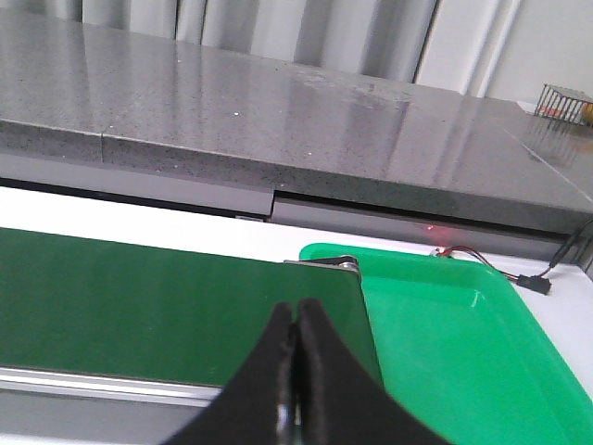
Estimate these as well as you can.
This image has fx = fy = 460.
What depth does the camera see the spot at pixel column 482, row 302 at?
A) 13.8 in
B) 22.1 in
B
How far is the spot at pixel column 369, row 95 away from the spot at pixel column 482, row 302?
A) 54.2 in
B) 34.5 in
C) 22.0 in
C
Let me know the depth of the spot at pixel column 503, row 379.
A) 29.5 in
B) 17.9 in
B
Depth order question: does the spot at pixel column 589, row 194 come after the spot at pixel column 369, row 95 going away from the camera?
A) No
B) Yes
A
